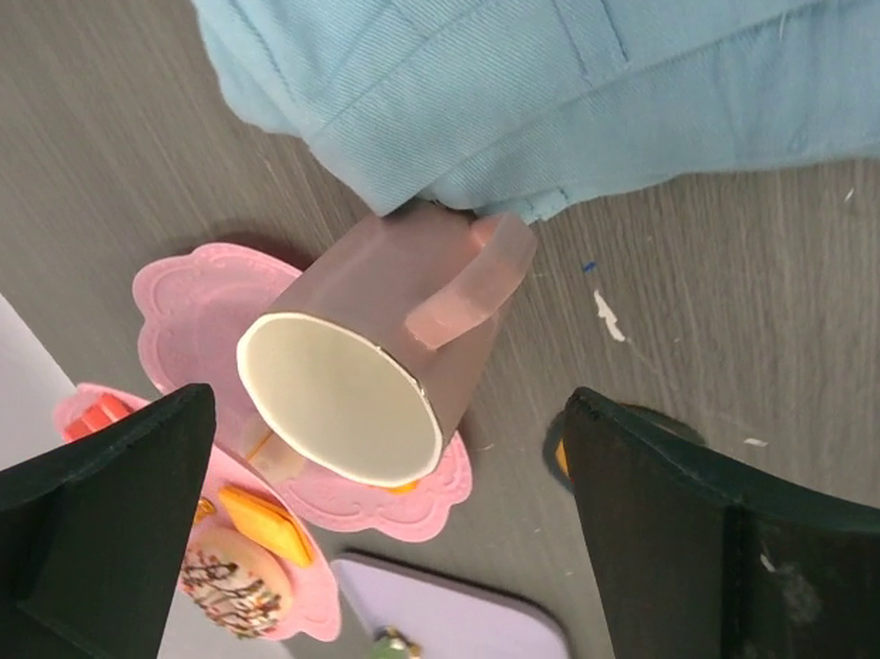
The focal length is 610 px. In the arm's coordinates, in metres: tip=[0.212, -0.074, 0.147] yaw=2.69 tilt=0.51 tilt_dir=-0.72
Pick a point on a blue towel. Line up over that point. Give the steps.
Blue towel: at (522, 96)
Where the gripper would land: (454, 305)
Offset right in the image ~ -0.008 m, after correcting for the viewing angle (in raw pixels, the point is right of the landing spot)
Offset up in the image ~ 0.036 m
Image right, in the arm's axes = (cos(yaw), sin(yaw)) = (cos(2.69), sin(2.69)) = (-0.900, 0.436)
Image up, in the arm's axes = (-sin(yaw), cos(yaw)) = (-0.436, -0.900)
Move = offset right * image right + offset up * image up = -0.008 * (-0.900, 0.436) + 0.036 * (-0.436, -0.900) = (-0.008, -0.036) m
Target = tip + move = (0.212, -0.074) + (-0.008, -0.036) = (0.204, -0.110) m
Length of the move = sqrt((-0.008)**2 + (-0.036)**2) = 0.037 m
Lined up already (within 0.02 m)? 0.037 >= 0.02, so no
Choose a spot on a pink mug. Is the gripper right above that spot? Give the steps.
Pink mug: at (394, 347)
Where the gripper would land: (454, 305)
Offset right in the image ~ -0.015 m
Offset up in the image ~ -0.016 m
Image right, in the arm's axes = (cos(yaw), sin(yaw)) = (cos(2.69), sin(2.69)) = (-0.900, 0.436)
Image up, in the arm's axes = (-sin(yaw), cos(yaw)) = (-0.436, -0.900)
Move = offset right * image right + offset up * image up = -0.015 * (-0.900, 0.436) + (-0.016) * (-0.436, -0.900) = (0.020, 0.008) m
Target = tip + move = (0.212, -0.074) + (0.020, 0.008) = (0.232, -0.066) m
Length of the move = sqrt(0.020**2 + 0.008**2) = 0.022 m
Lined up (within 0.02 m)? 0.022 >= 0.02, so no
